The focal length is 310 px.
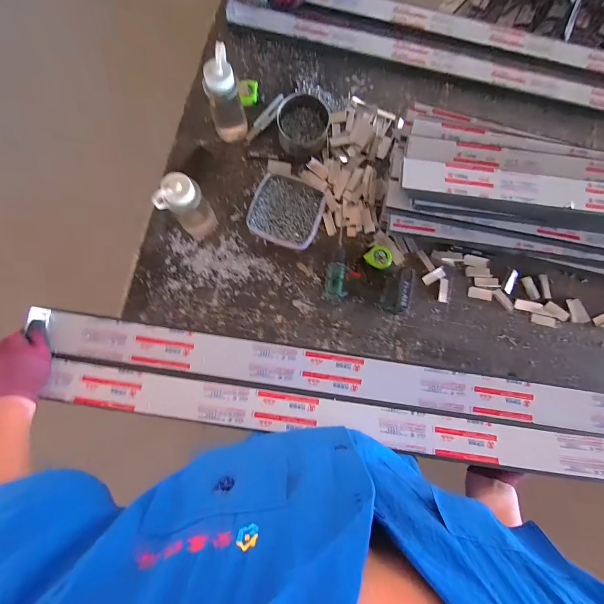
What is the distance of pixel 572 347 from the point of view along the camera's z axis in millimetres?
867

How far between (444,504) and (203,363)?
420mm

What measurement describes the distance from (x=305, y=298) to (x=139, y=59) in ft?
3.881

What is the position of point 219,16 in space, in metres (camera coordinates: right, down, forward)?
(-0.265, -0.917, 1.003)

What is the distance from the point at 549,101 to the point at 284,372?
3.695 ft

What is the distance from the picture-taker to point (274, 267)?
2.830 ft

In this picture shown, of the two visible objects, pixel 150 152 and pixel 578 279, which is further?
pixel 150 152

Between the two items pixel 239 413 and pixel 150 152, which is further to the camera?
pixel 150 152

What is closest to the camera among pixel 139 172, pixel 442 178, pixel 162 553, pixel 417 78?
pixel 162 553

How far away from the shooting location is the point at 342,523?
0.816ft

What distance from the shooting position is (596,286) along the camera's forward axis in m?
0.855

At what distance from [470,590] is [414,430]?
344 millimetres

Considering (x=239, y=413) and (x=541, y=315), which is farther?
(x=541, y=315)

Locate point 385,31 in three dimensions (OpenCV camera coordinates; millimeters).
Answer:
(267, -867, 999)

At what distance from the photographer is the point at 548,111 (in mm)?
954

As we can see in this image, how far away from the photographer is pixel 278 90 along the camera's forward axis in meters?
0.963

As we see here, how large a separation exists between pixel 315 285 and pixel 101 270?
0.949 m

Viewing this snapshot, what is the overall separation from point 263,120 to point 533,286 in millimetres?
904

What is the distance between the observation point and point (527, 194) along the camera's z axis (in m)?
0.664

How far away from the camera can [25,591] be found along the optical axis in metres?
0.206

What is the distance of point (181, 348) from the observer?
569 mm

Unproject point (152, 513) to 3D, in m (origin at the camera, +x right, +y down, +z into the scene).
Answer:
(-0.132, 0.187, 0.277)

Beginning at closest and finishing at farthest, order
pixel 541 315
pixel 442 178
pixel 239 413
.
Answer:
pixel 239 413
pixel 442 178
pixel 541 315
